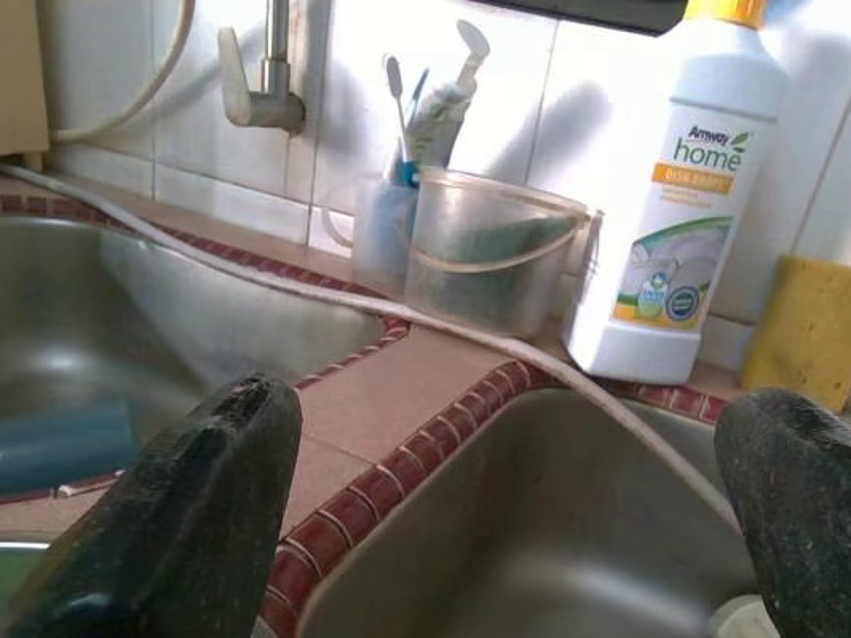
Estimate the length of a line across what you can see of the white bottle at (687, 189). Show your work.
Real span ≈ 6.9 cm
Opposite edges: (627, 170), (742, 207)
Span in pixels = sqrt((742 - 627)^2 + (207 - 170)^2) = 121 px
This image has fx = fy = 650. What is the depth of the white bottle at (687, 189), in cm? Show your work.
Depth = focal length * real span / span in pixels = 650 * 6.9 / 121 = 37.1 cm
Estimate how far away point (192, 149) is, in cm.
60.9
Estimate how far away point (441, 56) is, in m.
0.41
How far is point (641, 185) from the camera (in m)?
0.36
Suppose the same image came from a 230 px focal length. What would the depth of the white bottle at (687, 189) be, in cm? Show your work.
Depth = focal length * real span / span in pixels = 230 * 6.9 / 121 = 13.1 cm
